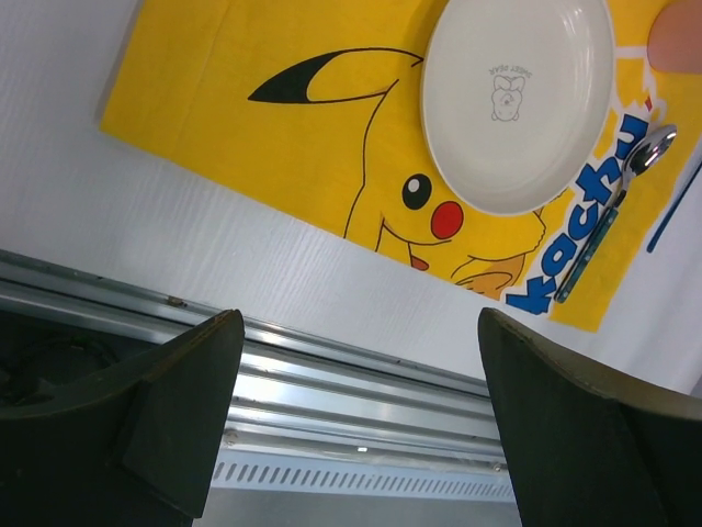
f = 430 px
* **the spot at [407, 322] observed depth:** 40.1cm
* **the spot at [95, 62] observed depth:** 24.0cm
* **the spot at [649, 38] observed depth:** 40.8cm
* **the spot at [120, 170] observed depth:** 26.3cm
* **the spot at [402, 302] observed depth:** 39.0cm
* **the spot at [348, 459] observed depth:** 42.4cm
